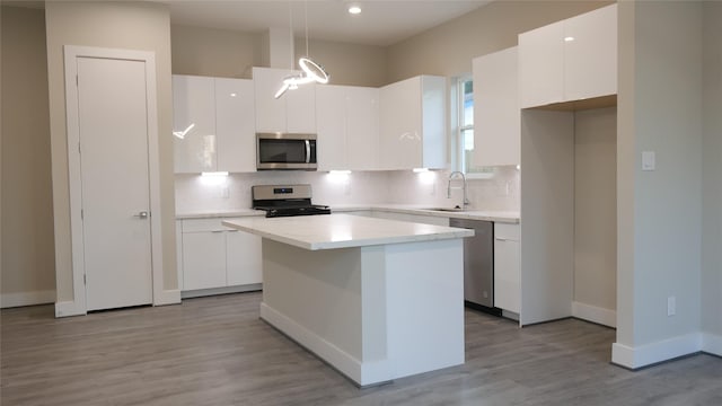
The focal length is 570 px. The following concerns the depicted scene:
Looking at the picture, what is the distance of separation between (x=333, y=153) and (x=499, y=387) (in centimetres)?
392

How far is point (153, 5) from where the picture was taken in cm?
536

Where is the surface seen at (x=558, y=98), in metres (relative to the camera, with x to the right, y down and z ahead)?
(1.44, -0.76, 4.20)

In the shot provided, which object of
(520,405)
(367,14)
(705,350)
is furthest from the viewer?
(367,14)

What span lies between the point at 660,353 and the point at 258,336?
276 cm

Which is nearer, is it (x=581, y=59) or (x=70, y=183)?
(x=581, y=59)

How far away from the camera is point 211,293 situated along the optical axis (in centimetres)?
591

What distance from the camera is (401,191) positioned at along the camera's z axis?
711cm

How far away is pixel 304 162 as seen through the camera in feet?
21.1

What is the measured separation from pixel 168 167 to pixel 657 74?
13.6ft

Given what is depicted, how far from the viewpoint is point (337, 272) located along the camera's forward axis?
11.5 feet

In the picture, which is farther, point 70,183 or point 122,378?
point 70,183

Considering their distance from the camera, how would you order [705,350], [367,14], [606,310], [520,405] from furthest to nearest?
1. [367,14]
2. [606,310]
3. [705,350]
4. [520,405]

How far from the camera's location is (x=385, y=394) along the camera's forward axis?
3174mm

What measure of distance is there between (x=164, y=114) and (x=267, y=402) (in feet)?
10.8

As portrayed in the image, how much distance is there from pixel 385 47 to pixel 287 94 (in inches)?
67.0

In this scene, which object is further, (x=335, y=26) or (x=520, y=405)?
(x=335, y=26)

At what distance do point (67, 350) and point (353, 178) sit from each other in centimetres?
392

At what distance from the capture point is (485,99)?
5008mm

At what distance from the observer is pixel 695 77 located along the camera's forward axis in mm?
3711

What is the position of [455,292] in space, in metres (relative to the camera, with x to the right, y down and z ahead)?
(0.59, 0.56, 3.58)

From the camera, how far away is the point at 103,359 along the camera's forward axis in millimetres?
3887

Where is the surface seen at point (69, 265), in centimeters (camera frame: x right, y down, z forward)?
(-262, 56, 516)
